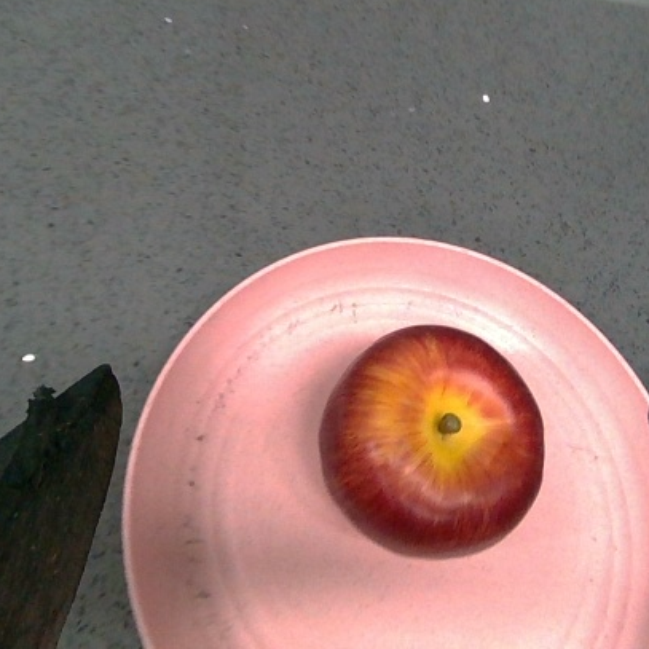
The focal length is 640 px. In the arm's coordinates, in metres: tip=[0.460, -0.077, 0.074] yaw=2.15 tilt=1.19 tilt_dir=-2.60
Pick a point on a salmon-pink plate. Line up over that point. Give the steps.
Salmon-pink plate: pixel (243, 554)
Going straight down, the gripper lands at: (289, 605)
Gap right in the image ≈ -0.019 m
Gap up in the image ≈ 0.017 m
Image right, in the arm's axes = (cos(yaw), sin(yaw)) = (cos(2.15), sin(2.15)) = (-0.547, 0.837)
Image up, in the arm's axes = (-sin(yaw), cos(yaw)) = (-0.837, -0.547)
Move = gap right × image right + gap up × image up = -0.019 × (-0.547, 0.837) + 0.017 × (-0.837, -0.547) = (-0.004, -0.025) m
New position = tip + move = (0.460, -0.077) + (-0.004, -0.025) = (0.456, -0.102) m
Distance to move = √((-0.004)² + (-0.025)²) = 0.025 m
Lined up to begin with (within 0.02 m)? 0.025 ≥ 0.02, so no
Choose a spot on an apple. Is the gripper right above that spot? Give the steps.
Apple: pixel (429, 434)
Going straight down, the gripper lands at: (289, 605)
Gap right in the image ≈ 0.038 m
Gap up in the image ≈ 0.040 m
Image right, in the arm's axes = (cos(yaw), sin(yaw)) = (cos(2.15), sin(2.15)) = (-0.547, 0.837)
Image up, in the arm's axes = (-sin(yaw), cos(yaw)) = (-0.837, -0.547)
Move = gap right × image right + gap up × image up = 0.038 × (-0.547, 0.837) + 0.040 × (-0.837, -0.547) = (-0.054, 0.010) m
New position = tip + move = (0.460, -0.077) + (-0.054, 0.010) = (0.406, -0.067) m
Distance to move = √((-0.054)² + 0.010²) = 0.055 m
Lined up (within 0.02 m)? 0.055 ≥ 0.02, so no
